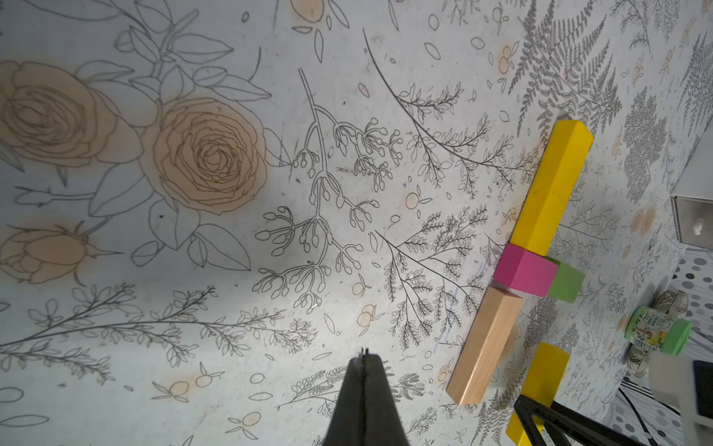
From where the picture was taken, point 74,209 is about 79 millimeters away.
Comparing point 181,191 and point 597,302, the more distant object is point 597,302.
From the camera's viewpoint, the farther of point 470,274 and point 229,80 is point 470,274.
